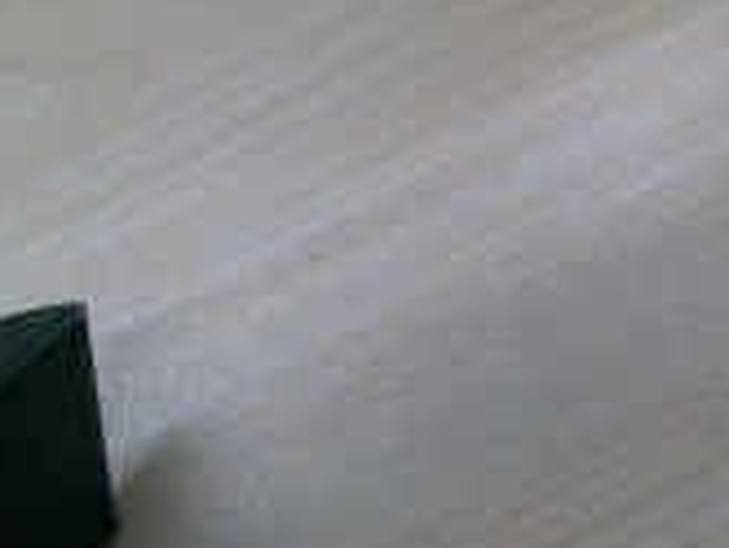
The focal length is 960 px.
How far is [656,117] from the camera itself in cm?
12.1

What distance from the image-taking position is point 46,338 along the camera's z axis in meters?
0.078

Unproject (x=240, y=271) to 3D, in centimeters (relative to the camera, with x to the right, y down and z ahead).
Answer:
(-1.4, 0.0, 11.8)

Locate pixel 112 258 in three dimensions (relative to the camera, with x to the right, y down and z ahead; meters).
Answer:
(-0.030, -0.002, 0.121)

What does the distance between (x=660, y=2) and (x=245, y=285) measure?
0.225 ft

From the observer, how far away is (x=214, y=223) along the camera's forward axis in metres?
0.121

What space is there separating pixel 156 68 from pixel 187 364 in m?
0.044

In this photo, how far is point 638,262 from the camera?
4.42 inches

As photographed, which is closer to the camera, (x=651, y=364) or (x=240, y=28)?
(x=651, y=364)

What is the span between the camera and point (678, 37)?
0.127m

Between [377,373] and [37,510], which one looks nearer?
[37,510]

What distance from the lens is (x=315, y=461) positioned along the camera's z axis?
106 mm

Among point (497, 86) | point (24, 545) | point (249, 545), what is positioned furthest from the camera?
point (497, 86)

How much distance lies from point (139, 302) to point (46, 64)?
40mm

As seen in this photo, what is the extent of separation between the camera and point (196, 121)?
0.129 meters

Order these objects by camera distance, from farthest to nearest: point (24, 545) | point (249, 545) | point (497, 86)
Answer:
point (497, 86), point (249, 545), point (24, 545)

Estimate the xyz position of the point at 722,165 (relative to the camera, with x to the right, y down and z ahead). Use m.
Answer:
(0.045, -0.014, 0.117)

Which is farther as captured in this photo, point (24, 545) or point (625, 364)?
point (625, 364)

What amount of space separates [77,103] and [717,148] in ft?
0.275

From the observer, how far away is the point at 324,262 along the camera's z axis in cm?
11.7

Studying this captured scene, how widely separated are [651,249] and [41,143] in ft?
0.259

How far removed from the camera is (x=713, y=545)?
0.097 m
